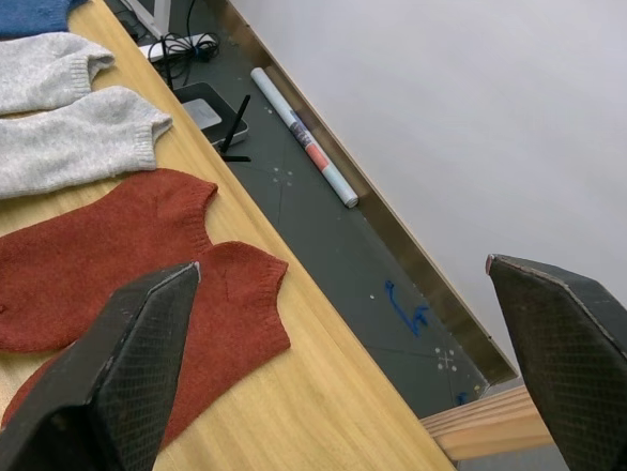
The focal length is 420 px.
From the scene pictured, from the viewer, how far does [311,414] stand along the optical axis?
268mm

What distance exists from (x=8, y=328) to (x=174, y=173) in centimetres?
15.9

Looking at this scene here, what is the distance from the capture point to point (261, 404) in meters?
0.26

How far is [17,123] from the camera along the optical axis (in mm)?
310

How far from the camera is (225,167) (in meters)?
0.37

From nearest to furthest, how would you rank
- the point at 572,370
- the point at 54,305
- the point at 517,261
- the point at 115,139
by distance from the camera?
the point at 572,370
the point at 517,261
the point at 54,305
the point at 115,139

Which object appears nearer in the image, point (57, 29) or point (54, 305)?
point (54, 305)

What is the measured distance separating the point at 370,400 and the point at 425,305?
954 millimetres

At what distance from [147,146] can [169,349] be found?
296 millimetres

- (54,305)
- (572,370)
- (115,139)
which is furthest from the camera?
(115,139)

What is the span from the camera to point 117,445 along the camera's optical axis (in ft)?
0.20

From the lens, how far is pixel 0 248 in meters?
0.25

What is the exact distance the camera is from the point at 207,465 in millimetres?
231

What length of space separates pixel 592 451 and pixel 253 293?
249 millimetres

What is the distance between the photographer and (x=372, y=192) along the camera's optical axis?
1226 millimetres

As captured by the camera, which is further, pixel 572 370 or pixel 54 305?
pixel 54 305

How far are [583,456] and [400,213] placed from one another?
1.16m

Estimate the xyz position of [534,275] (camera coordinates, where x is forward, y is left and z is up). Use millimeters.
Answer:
(85, -45, -8)

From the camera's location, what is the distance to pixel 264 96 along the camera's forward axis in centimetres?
140.3

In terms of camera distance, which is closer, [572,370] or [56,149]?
[572,370]

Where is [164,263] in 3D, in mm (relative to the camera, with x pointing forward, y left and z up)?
(291, 104, -20)

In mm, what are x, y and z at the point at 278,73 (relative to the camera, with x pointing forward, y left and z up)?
(1385, 116, 542)

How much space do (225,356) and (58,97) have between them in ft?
0.85
